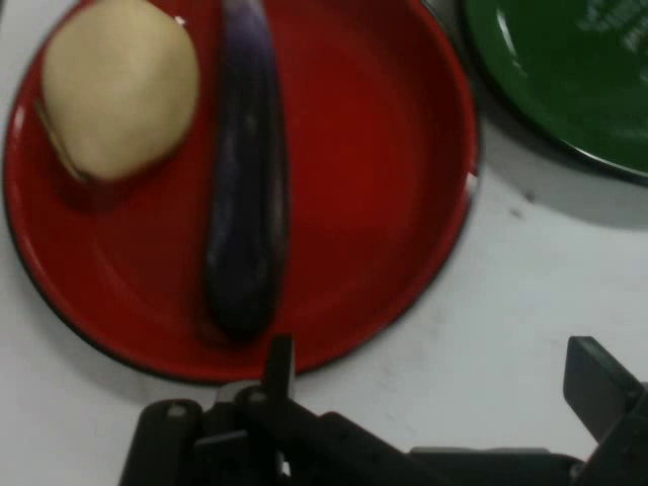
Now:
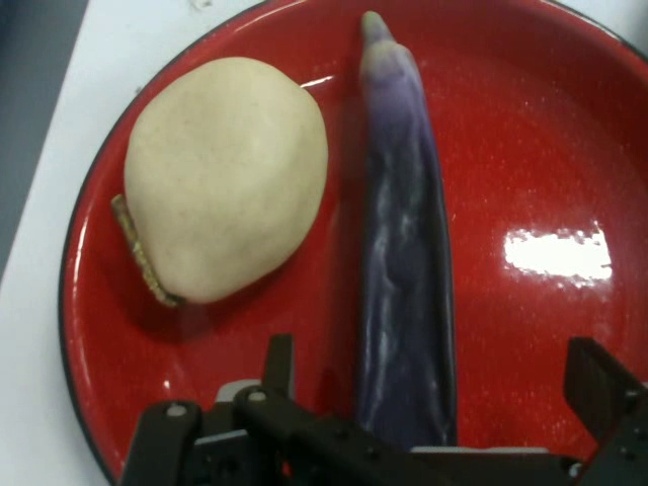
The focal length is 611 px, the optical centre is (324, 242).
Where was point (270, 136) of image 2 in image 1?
[144, 54]
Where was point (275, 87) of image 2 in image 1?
[148, 19]
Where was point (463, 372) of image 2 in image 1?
[300, 229]
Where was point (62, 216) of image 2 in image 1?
[4, 124]
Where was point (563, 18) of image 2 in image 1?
out of view
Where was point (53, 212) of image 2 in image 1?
out of view
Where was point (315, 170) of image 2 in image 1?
[184, 81]
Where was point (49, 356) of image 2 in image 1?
out of view
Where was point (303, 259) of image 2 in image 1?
[188, 153]
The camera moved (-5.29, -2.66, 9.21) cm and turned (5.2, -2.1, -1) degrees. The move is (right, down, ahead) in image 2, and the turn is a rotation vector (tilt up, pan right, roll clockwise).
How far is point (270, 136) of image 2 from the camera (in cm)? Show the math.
In image 1: (144, 54)
Lens distortion: small
With the camera's turn undone = (144, 54) rotated by (-5.2, 2.1, 1) degrees = (175, 112)
Disparity in x = 175 - 270 = -95 px
Pixels from centre = 175 - 324 = -149 px
Depth = (focal length × move right - pixels from centre × move ahead) / disparity = (611 × (-5.29) - (-149) × 9.21) / (-95) = (-3232.19 - (-1372.29)) / (-95) = -1859.9 / (-95) = 19.6 cm
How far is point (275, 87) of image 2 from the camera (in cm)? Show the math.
In image 1: (148, 19)
Lens distortion: small
With the camera's turn undone = (148, 19) rotated by (-5.2, 2.1, 1) degrees = (180, 79)
Disparity in x = 180 - 275 = -95 px
Pixels from centre = 180 - 324 = -144 px
Depth = (focal length × move right - pixels from centre × move ahead) / disparity = (611 × (-5.29) - (-144) × 9.21) / (-95) = (-3232.19 - (-1326.24)) / (-95) = -1905.95 / (-95) = 20.1 cm
